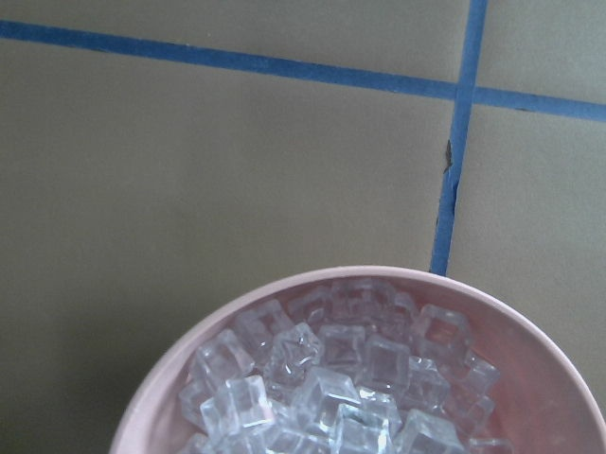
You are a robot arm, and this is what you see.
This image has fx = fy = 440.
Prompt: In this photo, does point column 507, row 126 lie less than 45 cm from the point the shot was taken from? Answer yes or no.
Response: Yes.

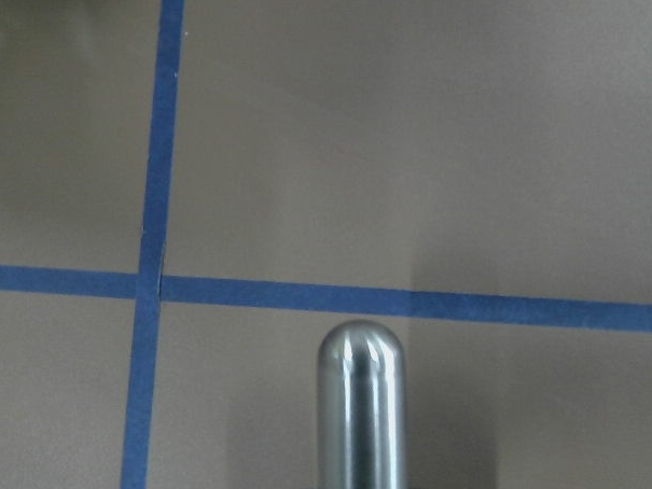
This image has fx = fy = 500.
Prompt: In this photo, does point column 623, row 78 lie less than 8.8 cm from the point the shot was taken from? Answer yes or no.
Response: No.

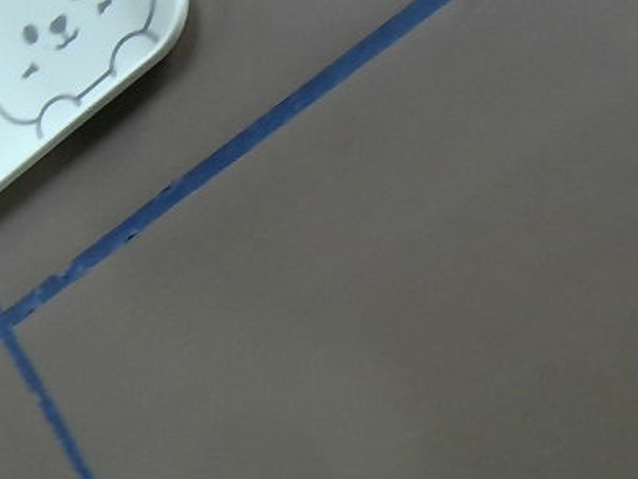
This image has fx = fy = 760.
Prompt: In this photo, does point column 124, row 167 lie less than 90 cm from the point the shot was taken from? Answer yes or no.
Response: Yes.

